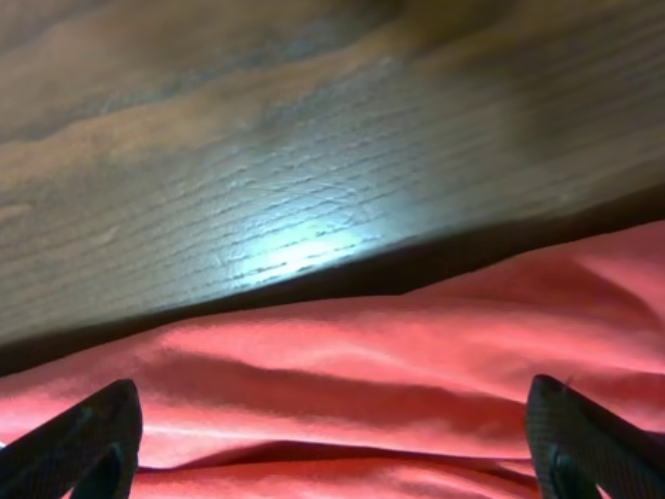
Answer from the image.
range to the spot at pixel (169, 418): 16 cm
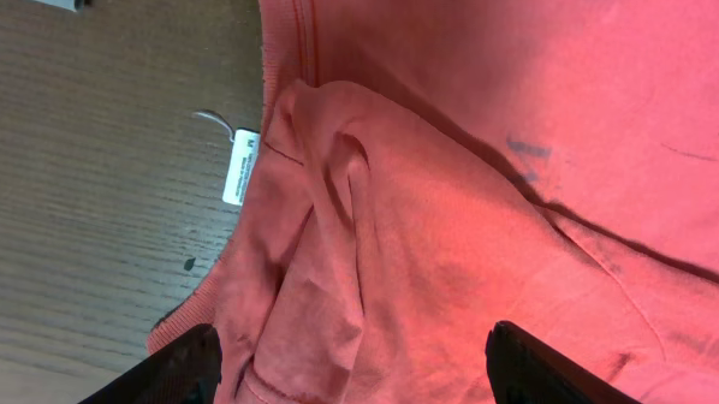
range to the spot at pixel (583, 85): 17 cm
